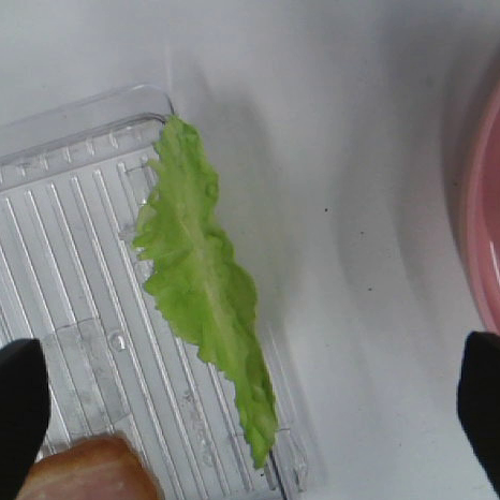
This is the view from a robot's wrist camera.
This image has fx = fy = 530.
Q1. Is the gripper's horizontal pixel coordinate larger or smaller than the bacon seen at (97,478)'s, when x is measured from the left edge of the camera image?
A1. larger

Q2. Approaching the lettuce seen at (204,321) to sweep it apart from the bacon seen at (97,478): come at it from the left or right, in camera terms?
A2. left

